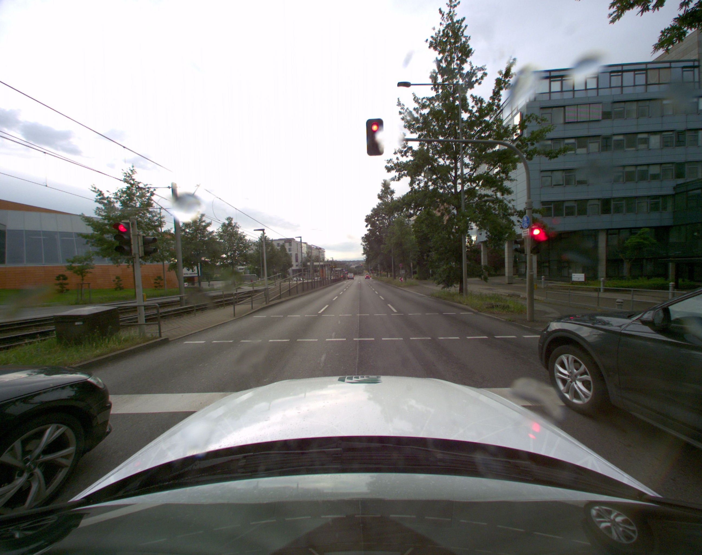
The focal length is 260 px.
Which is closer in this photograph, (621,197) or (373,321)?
(373,321)

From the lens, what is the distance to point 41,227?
35443 mm

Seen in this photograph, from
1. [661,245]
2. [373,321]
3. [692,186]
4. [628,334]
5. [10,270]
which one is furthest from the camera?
[10,270]

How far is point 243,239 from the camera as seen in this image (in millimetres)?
56014

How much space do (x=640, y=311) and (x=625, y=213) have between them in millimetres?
38631

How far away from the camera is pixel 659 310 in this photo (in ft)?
8.00

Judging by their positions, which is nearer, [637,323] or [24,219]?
[637,323]

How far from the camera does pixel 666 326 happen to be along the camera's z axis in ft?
6.94

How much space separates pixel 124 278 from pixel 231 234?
1784 cm

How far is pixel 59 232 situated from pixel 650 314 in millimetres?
56614

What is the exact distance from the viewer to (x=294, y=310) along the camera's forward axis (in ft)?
39.5

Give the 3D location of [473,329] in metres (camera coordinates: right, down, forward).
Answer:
(3.27, 1.48, 7.31)

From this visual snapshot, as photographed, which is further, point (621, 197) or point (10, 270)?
point (10, 270)

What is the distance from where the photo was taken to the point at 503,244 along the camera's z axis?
14239 mm

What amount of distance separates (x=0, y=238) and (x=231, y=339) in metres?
62.5

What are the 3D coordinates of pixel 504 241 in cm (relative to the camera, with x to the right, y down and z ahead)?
(825, -187, 1454)

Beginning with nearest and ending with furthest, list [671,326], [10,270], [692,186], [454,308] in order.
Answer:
[671,326] < [454,308] < [692,186] < [10,270]

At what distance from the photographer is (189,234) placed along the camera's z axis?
130ft

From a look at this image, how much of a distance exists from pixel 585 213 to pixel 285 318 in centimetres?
3815

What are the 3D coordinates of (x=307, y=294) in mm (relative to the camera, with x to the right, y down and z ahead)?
(-4309, 1622, 23465)

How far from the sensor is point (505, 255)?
14089mm

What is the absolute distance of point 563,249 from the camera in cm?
3272

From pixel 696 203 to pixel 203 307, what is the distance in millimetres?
48858
